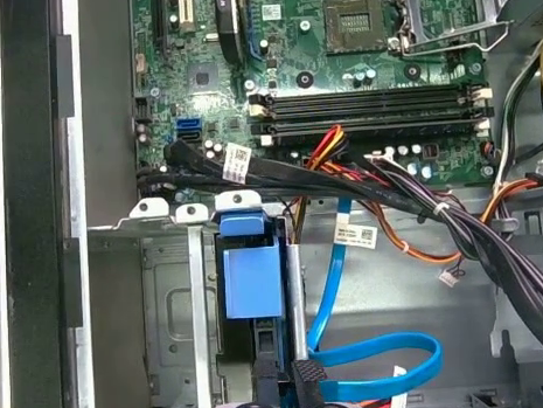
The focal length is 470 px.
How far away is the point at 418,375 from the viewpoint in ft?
0.567

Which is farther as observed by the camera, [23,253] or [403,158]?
[403,158]

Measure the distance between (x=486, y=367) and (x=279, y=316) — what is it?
22.1 centimetres

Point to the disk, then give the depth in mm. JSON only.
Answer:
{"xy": [248, 282], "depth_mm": 174}

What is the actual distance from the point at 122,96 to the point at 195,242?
0.489ft

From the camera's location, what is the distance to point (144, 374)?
296 mm

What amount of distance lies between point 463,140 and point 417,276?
9.9cm

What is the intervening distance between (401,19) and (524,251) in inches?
6.89

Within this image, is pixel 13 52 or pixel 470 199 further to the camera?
pixel 470 199

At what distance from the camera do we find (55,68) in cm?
16.7

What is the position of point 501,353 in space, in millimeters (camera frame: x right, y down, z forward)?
(132, 86, 269)

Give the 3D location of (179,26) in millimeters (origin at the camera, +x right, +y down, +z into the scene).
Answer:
(-65, -124, 321)

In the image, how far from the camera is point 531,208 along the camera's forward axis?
274 mm

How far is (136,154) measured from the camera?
31.0cm

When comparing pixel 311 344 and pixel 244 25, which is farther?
pixel 244 25

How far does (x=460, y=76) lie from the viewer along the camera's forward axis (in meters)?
0.324

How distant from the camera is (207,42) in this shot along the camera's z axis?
0.325 m

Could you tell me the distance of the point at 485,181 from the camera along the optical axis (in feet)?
1.041
